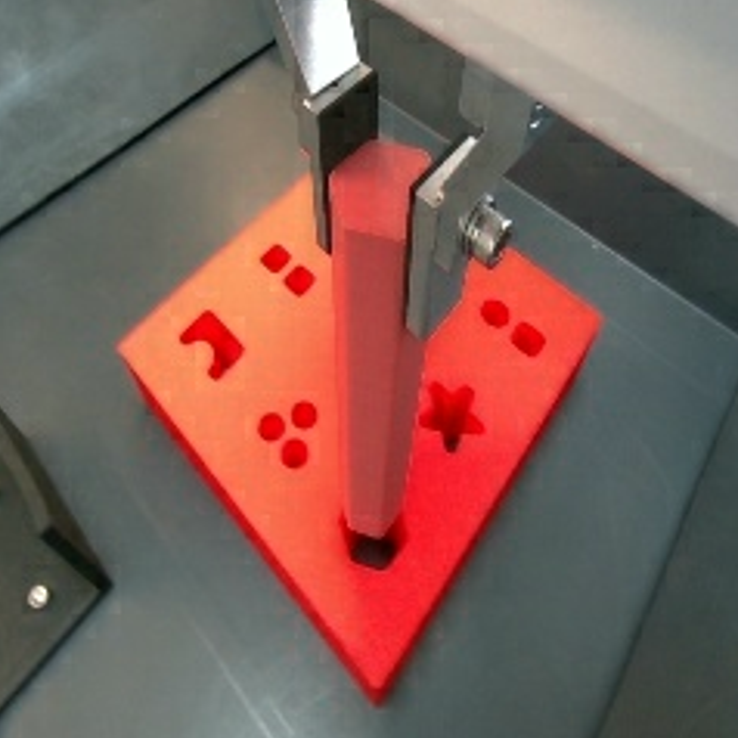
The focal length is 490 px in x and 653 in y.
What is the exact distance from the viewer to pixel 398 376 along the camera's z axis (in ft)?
0.528

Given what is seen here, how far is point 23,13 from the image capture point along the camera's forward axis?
0.435 metres

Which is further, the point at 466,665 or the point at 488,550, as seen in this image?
the point at 488,550

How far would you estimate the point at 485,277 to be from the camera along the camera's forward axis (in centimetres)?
33.8

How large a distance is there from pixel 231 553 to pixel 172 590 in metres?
0.038

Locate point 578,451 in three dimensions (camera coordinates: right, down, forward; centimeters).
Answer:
(14.5, 4.3, 33.6)

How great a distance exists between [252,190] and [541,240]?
266 millimetres

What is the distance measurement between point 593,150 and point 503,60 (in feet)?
1.202

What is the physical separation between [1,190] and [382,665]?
1.482ft

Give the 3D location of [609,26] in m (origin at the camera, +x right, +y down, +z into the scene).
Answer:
(0.031, -0.033, 0.062)

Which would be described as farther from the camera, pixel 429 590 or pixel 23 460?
pixel 23 460

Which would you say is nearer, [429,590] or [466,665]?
[429,590]

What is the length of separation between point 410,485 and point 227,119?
381 mm

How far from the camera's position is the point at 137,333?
31.6 centimetres

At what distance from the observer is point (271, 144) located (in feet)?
1.596

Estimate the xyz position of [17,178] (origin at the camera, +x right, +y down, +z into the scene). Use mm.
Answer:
(-322, -131, 432)

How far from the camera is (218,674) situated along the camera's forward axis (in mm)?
273

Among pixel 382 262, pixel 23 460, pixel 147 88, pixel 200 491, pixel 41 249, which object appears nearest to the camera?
pixel 382 262

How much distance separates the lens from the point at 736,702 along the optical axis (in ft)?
0.742

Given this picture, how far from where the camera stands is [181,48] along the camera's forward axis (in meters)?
0.509

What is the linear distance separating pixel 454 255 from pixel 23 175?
1.566 feet

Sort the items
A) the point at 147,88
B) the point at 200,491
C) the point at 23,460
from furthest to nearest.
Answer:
the point at 147,88 > the point at 200,491 > the point at 23,460

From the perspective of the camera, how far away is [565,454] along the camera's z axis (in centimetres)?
33.5
